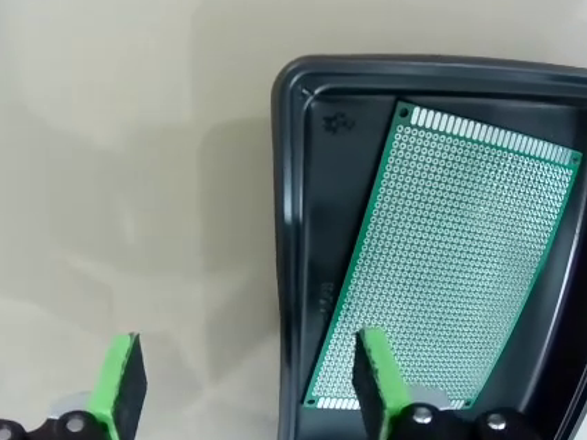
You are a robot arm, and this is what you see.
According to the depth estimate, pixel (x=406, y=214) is 0.16m from the camera.
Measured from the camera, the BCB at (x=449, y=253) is 0.17m away.
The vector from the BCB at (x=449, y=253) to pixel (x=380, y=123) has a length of 0.05m.
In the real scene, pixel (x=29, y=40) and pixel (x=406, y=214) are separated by 0.13m, point to point.
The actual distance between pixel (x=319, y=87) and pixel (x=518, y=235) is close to 0.10m.
